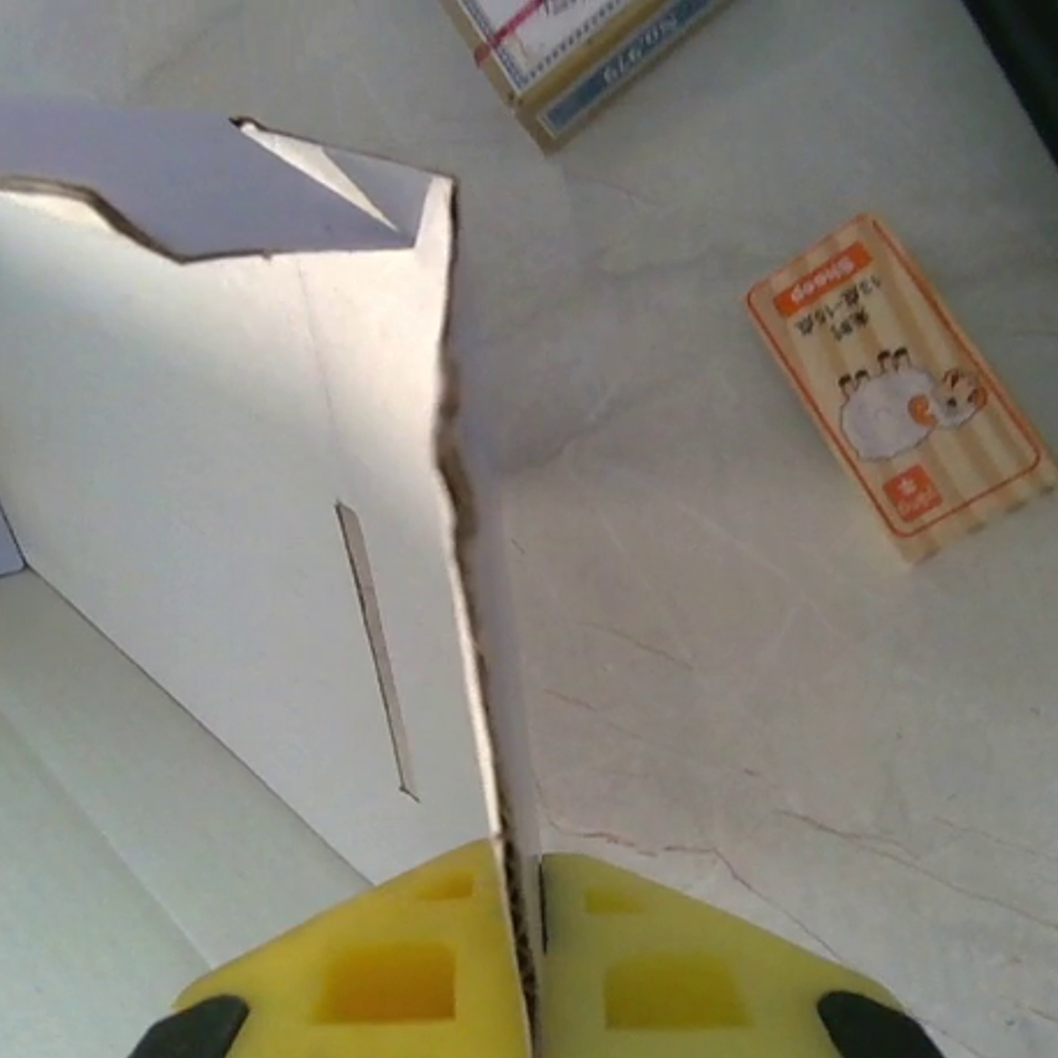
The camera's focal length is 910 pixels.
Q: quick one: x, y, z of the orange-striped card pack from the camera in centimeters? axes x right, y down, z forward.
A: [7.0, -2.5, 15.8]
